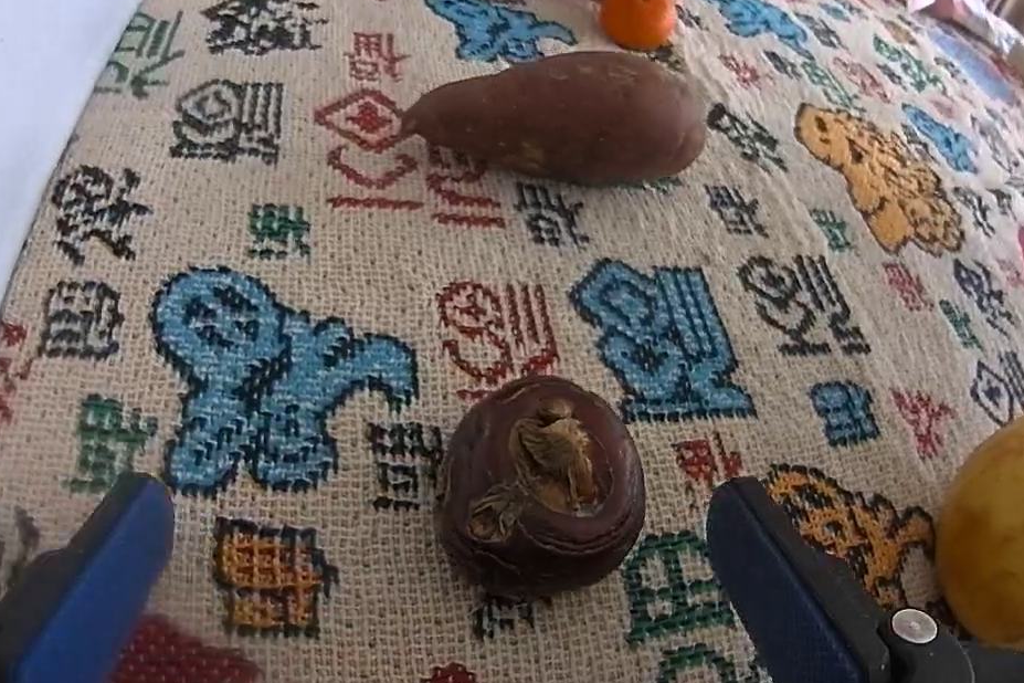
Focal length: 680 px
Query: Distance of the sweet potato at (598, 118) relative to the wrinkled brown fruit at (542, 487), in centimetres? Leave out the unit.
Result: 10.7
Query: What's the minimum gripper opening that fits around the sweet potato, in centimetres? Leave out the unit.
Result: 3.5
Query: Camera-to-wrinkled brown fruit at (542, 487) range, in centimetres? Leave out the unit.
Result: 11.8
